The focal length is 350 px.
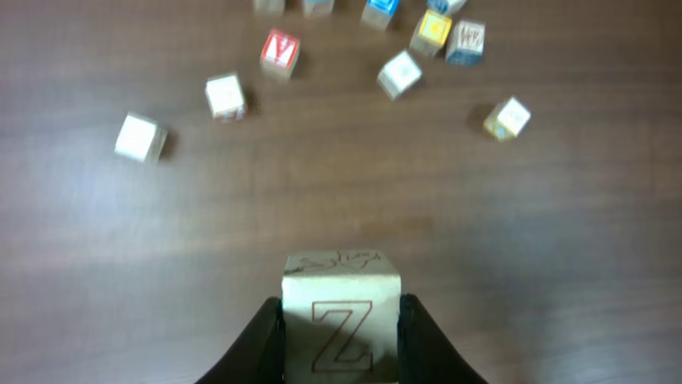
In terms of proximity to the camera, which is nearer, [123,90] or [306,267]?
[306,267]

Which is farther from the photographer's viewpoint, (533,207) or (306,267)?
(533,207)

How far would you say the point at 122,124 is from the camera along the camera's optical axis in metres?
0.345

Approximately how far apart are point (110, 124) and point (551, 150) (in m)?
0.482

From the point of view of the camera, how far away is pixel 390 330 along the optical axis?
8.9cm

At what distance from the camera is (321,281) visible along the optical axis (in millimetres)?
84

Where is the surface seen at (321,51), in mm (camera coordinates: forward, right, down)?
(373, -23, -153)

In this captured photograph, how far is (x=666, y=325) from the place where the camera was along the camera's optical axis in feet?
1.359

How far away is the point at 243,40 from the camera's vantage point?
364 mm

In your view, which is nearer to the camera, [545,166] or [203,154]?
[203,154]

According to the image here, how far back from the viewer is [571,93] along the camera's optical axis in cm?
41.1

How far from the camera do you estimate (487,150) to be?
1.290 feet

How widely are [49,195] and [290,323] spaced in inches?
14.50

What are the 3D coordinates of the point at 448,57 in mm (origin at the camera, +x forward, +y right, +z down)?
(385, 118, -152)

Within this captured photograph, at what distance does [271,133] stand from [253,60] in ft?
0.264

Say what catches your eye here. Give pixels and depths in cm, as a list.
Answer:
- cream cube [226, 97]: 32.9 cm
- table [597, 268]: 40.5 cm

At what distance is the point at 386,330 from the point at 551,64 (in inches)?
17.37

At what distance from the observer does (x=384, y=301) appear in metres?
0.087
